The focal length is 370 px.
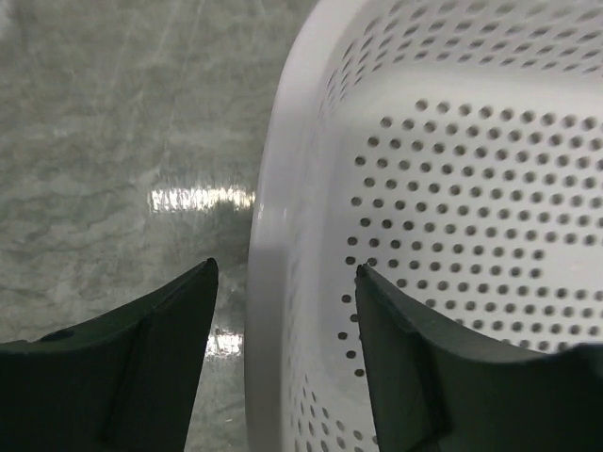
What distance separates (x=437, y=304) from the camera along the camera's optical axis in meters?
0.212

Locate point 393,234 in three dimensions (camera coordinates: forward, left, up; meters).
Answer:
(0.206, -0.052, -0.004)

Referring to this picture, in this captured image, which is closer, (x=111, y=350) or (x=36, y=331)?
(x=111, y=350)

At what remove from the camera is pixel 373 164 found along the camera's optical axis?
20.0 centimetres

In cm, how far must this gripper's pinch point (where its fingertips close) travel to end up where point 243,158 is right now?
7.5

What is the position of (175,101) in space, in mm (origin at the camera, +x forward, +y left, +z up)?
(189, 64, 66)

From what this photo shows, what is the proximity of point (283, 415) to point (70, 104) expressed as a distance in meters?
0.179

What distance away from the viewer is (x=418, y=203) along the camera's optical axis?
20.5cm

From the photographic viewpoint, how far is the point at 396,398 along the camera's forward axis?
82mm

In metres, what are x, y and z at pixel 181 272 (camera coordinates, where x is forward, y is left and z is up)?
(0.199, 0.064, -0.024)

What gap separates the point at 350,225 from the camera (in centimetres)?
20.3

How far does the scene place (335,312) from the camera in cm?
20.8

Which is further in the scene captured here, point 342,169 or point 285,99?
point 342,169

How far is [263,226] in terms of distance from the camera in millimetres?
112

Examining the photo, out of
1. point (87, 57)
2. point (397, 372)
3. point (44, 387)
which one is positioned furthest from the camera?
point (87, 57)

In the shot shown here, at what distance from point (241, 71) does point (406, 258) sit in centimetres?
13.5

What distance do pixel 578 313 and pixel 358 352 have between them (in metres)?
0.136

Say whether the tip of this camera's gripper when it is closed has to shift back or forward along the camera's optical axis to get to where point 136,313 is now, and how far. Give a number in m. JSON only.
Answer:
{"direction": "back", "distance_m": 0.058}

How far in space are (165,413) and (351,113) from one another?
6.35 inches

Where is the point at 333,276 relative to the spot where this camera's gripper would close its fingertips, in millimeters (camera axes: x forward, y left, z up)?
(56, -24, -9)

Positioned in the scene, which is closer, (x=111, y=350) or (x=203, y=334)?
(x=111, y=350)

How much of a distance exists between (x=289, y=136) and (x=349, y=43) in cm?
4.7

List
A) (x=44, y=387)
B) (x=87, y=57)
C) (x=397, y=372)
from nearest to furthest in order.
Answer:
(x=44, y=387)
(x=397, y=372)
(x=87, y=57)

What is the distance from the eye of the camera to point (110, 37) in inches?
7.21

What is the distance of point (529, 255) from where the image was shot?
213 millimetres

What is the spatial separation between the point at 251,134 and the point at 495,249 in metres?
0.152

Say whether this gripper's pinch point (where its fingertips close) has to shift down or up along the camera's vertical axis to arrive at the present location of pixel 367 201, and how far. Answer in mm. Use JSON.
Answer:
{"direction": "up", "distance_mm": 33}
